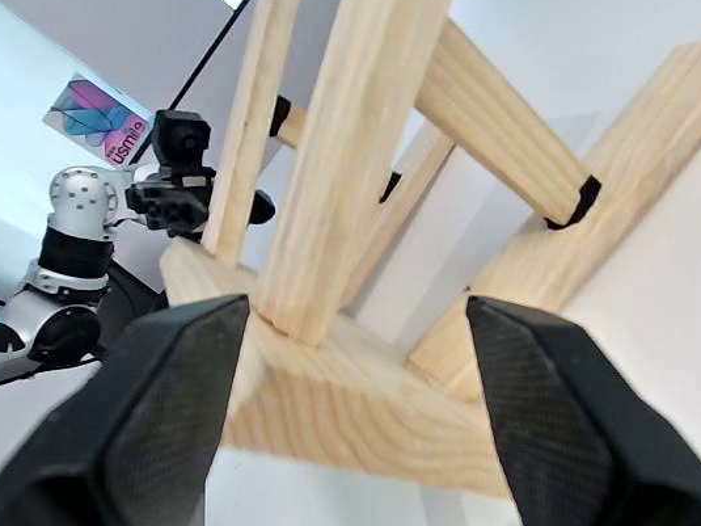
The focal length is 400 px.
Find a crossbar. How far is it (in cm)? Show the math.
Position in the image: (498, 118)
Opposite edges: (473, 156), (526, 102)
Apparent size = √((526 - 473)² + (156 - 102)²) = 76 px
Physical size ≈ 2.9 cm
Depth = focal length · physical size / apparent size = 400 · 2.9 / 76 = 15.3 cm
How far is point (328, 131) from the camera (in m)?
0.12
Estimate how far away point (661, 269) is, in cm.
17.4
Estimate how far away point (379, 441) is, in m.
0.13
